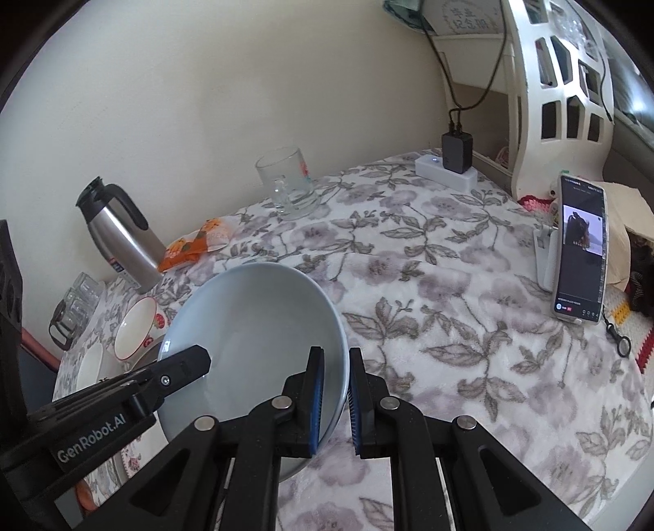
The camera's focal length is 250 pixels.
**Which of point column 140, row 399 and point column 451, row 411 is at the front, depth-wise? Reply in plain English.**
Closer: point column 140, row 399

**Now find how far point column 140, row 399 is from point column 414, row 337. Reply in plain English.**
They're about 0.230m apart.

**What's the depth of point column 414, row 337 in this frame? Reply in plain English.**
Estimated at 0.237m.

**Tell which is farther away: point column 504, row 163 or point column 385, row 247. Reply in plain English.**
Probably point column 504, row 163.

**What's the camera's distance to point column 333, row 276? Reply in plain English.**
Around 0.316m.

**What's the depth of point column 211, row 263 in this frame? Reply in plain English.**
Point column 211, row 263 sits about 0.400m away.

